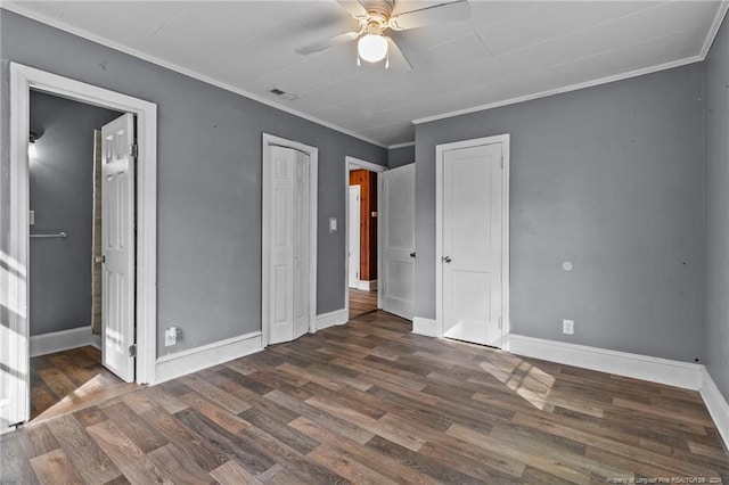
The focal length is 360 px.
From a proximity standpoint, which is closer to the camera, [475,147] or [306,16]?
[306,16]

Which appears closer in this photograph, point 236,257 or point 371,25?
point 371,25

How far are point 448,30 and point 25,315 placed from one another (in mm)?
3342

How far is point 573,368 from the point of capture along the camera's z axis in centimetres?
329

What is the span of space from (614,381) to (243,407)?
299 centimetres

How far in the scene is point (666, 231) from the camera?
2967mm

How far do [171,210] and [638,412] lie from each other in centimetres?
387

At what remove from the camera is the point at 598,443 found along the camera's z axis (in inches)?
84.0

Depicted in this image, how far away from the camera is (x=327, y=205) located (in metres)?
4.64

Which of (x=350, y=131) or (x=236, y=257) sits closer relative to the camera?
(x=236, y=257)

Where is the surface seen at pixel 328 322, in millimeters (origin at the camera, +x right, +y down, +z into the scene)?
(-466, 1044, 4656)

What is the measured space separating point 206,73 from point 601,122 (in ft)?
11.7

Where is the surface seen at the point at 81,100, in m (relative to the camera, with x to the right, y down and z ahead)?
(-2.02, -1.01, 2.56)

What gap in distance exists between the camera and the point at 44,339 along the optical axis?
3.56m

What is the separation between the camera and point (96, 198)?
3.61 metres

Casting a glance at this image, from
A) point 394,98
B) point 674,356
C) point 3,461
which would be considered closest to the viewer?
point 3,461

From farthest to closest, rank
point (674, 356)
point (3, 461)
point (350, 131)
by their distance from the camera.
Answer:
point (350, 131) → point (674, 356) → point (3, 461)

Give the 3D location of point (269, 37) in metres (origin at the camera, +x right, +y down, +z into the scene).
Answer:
(-0.68, -1.47, 2.56)

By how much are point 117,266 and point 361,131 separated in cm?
329

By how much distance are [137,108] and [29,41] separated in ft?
2.21

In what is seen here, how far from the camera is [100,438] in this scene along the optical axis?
2.17 metres

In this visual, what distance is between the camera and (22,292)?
89.0 inches

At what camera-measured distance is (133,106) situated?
2771 mm
